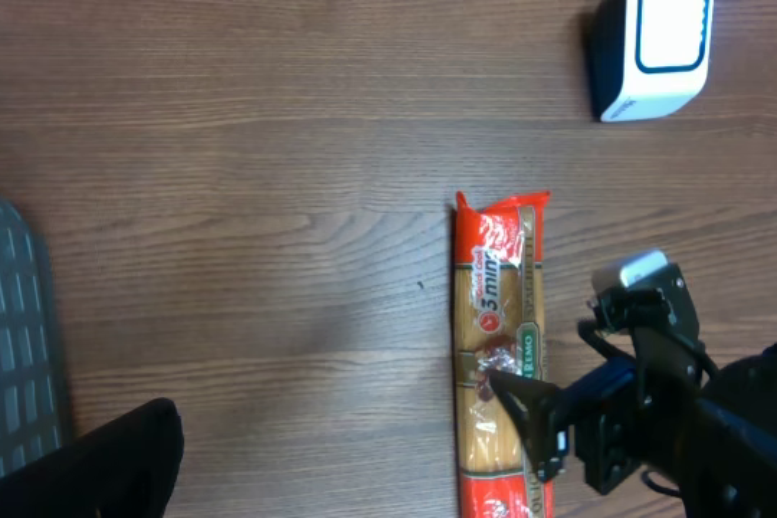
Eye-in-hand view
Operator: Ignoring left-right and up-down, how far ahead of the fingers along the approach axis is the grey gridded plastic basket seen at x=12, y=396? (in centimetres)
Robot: ~14.7 cm.
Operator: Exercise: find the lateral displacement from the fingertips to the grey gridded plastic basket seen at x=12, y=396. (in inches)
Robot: Left by 9.9 in.
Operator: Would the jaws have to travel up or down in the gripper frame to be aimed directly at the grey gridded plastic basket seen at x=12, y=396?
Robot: Down.
